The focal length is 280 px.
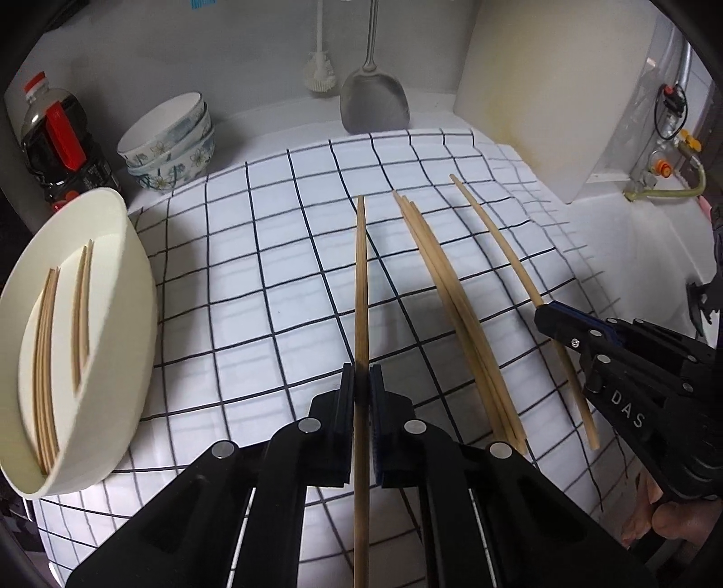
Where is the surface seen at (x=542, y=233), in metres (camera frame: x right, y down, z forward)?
(0.194, -0.074, 0.245)

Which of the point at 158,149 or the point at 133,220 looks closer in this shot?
the point at 158,149

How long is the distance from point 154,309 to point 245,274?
81 millimetres

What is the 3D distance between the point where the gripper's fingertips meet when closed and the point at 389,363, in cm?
5.3

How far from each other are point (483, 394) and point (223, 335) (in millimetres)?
188

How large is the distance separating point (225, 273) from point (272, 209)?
0.257 ft

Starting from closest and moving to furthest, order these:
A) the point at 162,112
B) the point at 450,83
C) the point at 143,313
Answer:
the point at 143,313 < the point at 162,112 < the point at 450,83

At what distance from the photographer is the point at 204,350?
0.578 feet

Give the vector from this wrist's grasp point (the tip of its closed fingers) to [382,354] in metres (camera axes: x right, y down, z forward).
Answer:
(0.014, 0.000, 0.053)

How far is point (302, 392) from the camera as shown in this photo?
0.553 feet

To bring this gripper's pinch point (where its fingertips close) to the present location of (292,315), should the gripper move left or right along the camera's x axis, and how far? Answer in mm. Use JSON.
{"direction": "left", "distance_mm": 49}

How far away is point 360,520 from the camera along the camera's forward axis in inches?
3.74

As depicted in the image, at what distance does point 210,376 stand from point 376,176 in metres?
0.24

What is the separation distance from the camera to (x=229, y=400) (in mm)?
161

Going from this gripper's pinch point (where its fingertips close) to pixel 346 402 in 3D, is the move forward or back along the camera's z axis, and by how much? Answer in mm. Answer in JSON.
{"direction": "back", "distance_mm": 40}

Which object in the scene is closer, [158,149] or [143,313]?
[143,313]

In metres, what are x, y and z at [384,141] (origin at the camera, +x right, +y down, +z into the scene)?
(0.026, -0.183, 0.278)

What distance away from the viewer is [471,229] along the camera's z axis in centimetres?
24.3

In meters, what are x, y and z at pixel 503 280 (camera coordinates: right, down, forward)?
(0.123, -0.019, 0.218)

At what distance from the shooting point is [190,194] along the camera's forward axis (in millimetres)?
235

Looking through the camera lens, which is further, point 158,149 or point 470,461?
point 158,149

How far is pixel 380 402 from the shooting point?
0.09m

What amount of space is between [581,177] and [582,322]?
0.28 meters

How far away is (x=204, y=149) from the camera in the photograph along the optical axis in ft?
0.78

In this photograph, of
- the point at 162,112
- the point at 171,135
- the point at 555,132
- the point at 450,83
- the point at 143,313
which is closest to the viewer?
the point at 143,313

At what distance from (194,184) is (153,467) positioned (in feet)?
0.91

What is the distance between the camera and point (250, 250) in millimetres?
221
